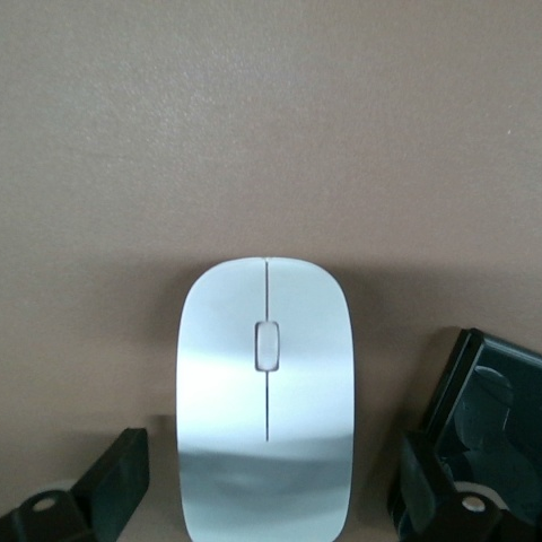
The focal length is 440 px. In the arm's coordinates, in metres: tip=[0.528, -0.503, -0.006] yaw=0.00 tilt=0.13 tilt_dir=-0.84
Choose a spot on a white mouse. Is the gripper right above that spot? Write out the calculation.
White mouse: pixel (267, 395)
Going straight down, the gripper lands at: (275, 441)
Gap right in the picture ≈ -0.002 m
Gap up in the picture ≈ 0.027 m
Picture right, in the arm's axes = (cos(yaw), sin(yaw)) = (cos(0.00), sin(0.00)) = (1.000, 0.000)
Picture up, in the arm's axes = (-sin(yaw), cos(yaw)) = (0.000, 1.000)
Move = gap right × picture right + gap up × picture up = -0.002 × (1.000, 0.000) + 0.027 × (0.000, 1.000) = (-0.002, 0.027) m
New position = tip + move = (0.528, -0.503) + (-0.002, 0.027) = (0.526, -0.476) m
Distance to move = √((-0.002)² + 0.027²) = 0.027 m
Lined up (within 0.02 m)? 0.027 ≥ 0.02, so no
